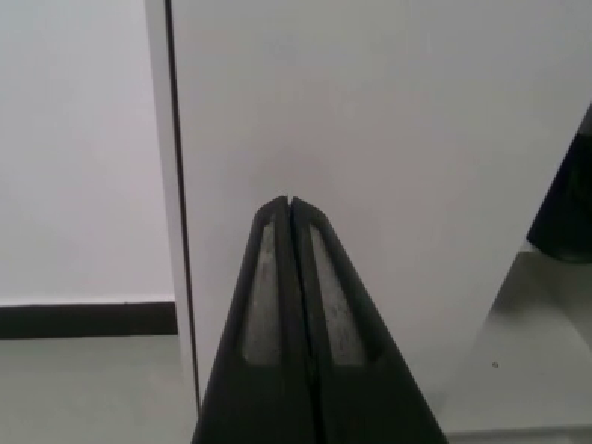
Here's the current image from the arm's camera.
What's the distance to the spot at pixel x=506, y=296 from the camera position (metres)?
about 0.725 m
Along the camera's depth axis, how much farther is the spot at pixel x=77, y=384 than the spot at pixel x=551, y=91 (metres)?
about 0.402 m
Work out how far the spot at pixel x=166, y=420 is from the camera's viewpoint. (Unit: metres)
about 0.684 m
What's the z-distance of the spot at pixel x=381, y=174 from the camera (metres)?
about 0.321 m
Which is closer: the spot at pixel x=576, y=289, the spot at pixel x=228, y=92?
the spot at pixel x=228, y=92
What's the as-the-crow-flies distance from the spot at pixel x=77, y=384 to the spot at pixel x=228, y=92 (metres)?
about 0.615 m
what is distance between the spot at pixel x=166, y=420 and the spot at pixel x=576, y=289
(Unit: metres)
about 0.592 m
